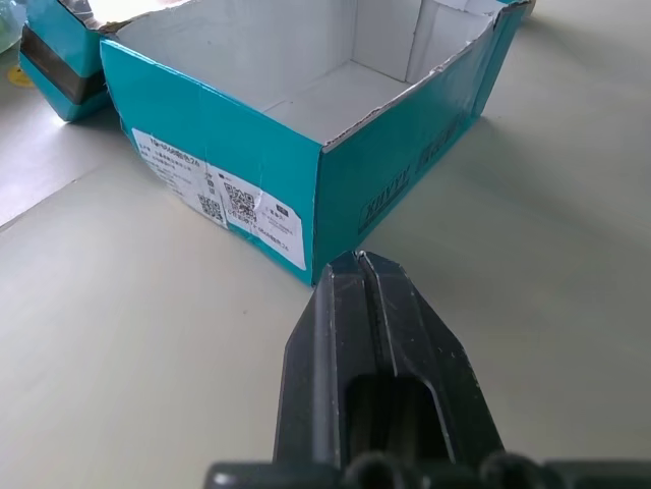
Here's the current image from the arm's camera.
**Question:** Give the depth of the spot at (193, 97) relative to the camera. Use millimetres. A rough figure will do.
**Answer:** About 152 millimeters.

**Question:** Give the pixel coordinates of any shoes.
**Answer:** I don't see the shoes anywhere in the frame.

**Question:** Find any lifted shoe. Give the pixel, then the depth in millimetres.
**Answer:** No lifted shoe in view, so I can't say.

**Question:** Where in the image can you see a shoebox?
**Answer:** (264, 183)

